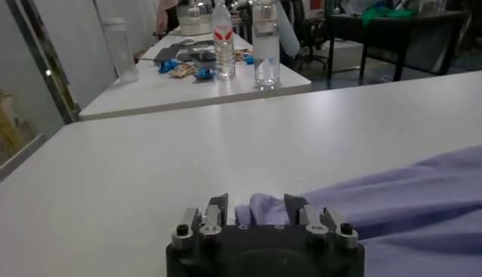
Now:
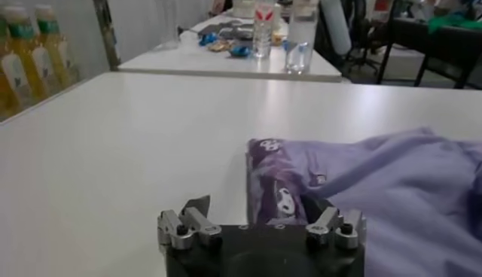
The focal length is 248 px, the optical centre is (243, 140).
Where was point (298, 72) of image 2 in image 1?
[271, 87]
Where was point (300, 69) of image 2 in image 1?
[272, 84]
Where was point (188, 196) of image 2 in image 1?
hidden
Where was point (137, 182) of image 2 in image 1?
[153, 258]
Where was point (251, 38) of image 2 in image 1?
[213, 59]
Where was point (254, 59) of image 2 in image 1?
[221, 79]
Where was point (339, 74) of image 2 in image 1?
[309, 82]
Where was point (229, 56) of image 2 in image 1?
[195, 81]
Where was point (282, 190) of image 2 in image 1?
hidden
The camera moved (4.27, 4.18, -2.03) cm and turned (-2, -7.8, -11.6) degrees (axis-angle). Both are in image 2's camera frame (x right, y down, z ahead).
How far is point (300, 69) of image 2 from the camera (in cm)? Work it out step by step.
In image 1: (272, 84)
Lens distortion: small
Without the rotation = (272, 84) rotated by (2, 7.8, 11.6) degrees = (319, 84)
Parallax in x = 319 - 300 = 19 px
Pixels from centre = 319 - 243 = 76 px
Depth = (focal length * move right - pixels from centre * move ahead) / parallax = (248 * 4.27 - 76 * (-2.03)) / 19 = (1058.96 - (-154.28)) / 19 = 1213.24 / 19 = 63.9 cm
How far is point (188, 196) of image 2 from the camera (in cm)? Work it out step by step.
In image 1: hidden, so can't triangulate
Estimated depth ~ 25.0 cm
